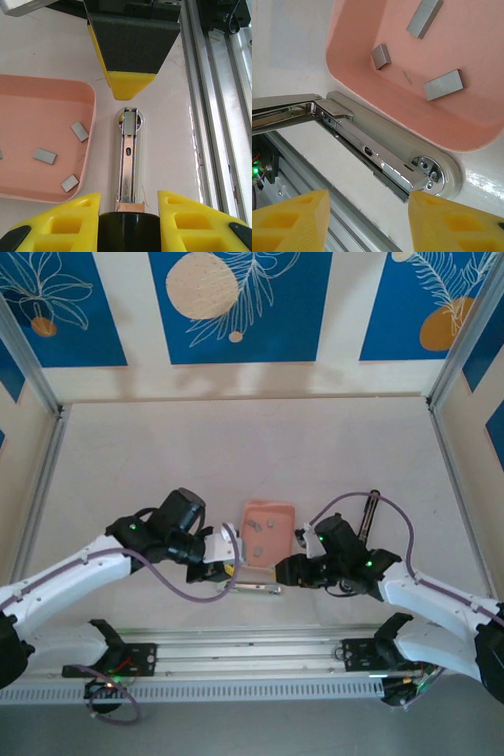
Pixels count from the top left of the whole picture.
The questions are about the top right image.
real distance the magazine channel at pixel (367, 151) to pixel (389, 47): 8.4cm
measured depth of pixel (378, 26): 16.9cm
camera-nearest of the magazine channel at pixel (367, 151) and pixel (295, 140): The magazine channel at pixel (367, 151)
more distant of pixel (284, 102) / pixel (462, 98): Pixel (284, 102)
